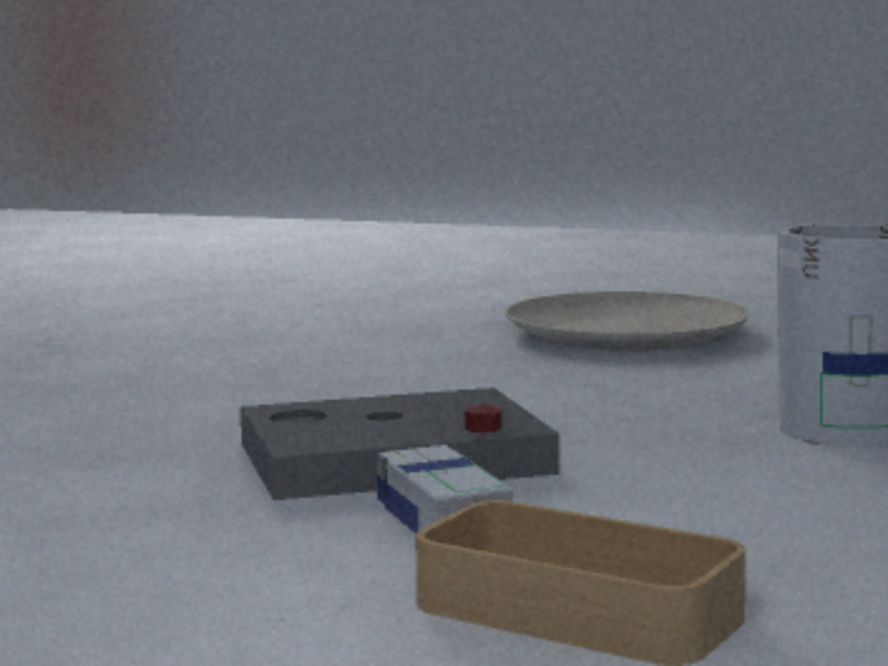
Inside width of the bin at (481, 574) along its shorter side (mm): 46
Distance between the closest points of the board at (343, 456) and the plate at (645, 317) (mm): 155
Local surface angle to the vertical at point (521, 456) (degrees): 0
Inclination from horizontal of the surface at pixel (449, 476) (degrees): 0
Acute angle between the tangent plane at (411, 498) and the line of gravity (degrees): 1
